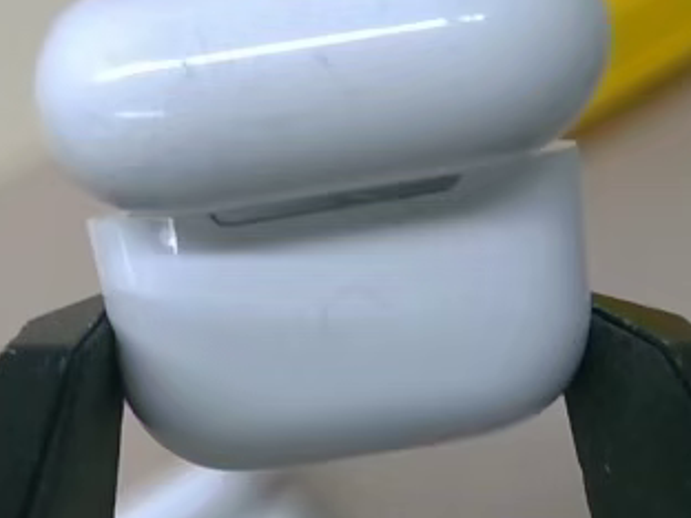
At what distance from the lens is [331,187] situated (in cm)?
7.8

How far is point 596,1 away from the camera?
0.078 m

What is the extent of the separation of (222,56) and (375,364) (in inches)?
1.29

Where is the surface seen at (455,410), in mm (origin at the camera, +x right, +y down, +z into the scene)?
(10, 15, 86)

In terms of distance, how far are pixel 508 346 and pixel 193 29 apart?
0.136 feet

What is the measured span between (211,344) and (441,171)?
2.7 cm

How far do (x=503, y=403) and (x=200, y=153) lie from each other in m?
0.038

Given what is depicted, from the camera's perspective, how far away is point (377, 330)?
0.276 feet

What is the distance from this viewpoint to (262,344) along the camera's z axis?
0.084 metres

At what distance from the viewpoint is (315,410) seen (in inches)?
3.35

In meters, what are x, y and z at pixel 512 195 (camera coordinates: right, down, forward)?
(0.016, -0.006, 0.084)

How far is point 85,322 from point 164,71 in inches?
1.10

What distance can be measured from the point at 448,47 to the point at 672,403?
3.6cm

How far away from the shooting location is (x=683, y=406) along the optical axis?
0.075 metres

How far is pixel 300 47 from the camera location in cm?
7.2

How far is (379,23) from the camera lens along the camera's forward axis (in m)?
0.072

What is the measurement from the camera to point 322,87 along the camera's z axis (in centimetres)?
7.2

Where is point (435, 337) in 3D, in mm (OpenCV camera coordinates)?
(8, 8, 85)
